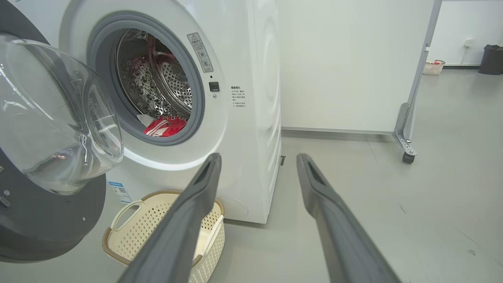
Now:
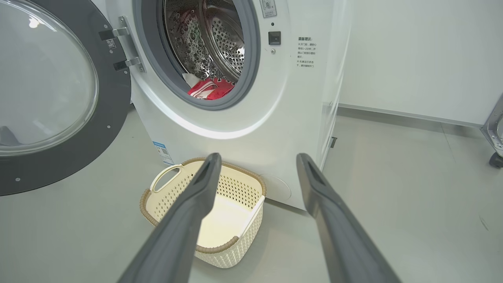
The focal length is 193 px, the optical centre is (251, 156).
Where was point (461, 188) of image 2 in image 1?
[382, 184]
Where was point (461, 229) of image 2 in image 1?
[384, 217]
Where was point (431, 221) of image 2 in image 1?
[362, 215]
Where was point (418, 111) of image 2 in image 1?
[346, 127]
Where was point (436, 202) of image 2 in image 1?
[365, 198]
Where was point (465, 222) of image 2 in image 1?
[387, 211]
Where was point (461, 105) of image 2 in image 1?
[375, 119]
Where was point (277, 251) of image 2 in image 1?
[242, 266]
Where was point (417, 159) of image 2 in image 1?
[349, 166]
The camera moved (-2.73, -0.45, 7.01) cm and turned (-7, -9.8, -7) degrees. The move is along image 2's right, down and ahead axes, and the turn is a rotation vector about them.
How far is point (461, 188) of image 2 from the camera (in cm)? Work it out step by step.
Match in image 1: (382, 184)
Lens distortion: too large to triangulate
Estimated depth ≈ 46.6 cm
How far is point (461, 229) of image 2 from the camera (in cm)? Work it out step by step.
Match in image 1: (384, 217)
Lens distortion: too large to triangulate
Estimated depth ≈ 38.5 cm
